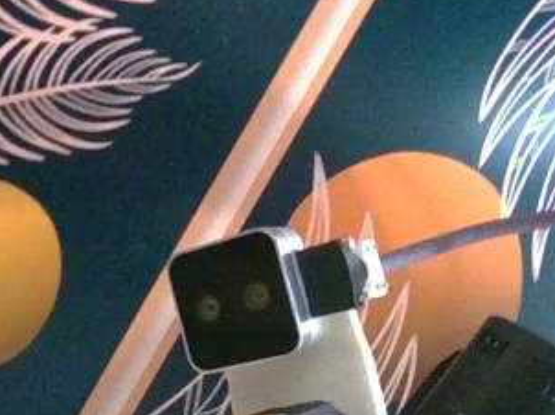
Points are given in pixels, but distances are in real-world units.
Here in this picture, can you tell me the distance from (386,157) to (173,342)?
25.3 centimetres

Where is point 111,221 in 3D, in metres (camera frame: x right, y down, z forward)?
(-0.148, 0.012, 0.635)

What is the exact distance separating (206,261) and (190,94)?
1.392 ft

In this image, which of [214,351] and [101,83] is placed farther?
[101,83]

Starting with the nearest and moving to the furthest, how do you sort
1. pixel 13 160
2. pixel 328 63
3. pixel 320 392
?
pixel 320 392
pixel 13 160
pixel 328 63

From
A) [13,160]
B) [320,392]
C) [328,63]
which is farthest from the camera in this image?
[328,63]

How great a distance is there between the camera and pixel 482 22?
0.686m

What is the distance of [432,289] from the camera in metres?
0.686

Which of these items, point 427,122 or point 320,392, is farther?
point 427,122

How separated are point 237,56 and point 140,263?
20.2 centimetres

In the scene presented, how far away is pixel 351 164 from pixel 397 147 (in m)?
0.044

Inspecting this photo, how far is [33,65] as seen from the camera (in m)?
0.620

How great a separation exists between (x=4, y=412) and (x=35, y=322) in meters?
0.088

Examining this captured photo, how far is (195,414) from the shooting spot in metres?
0.652

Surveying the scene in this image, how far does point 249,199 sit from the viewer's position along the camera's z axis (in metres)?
0.655

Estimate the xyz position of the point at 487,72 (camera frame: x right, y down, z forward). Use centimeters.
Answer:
(18.3, -11.8, 68.8)

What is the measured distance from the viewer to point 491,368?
0.915 ft

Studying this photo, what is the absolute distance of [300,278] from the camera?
0.786ft

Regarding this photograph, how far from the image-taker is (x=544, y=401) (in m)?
0.268

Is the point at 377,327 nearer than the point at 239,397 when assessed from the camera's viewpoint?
No

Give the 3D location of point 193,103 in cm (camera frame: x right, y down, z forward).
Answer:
(-7.5, -9.1, 64.5)

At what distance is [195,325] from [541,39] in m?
0.555

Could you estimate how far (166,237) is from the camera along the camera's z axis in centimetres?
64.4
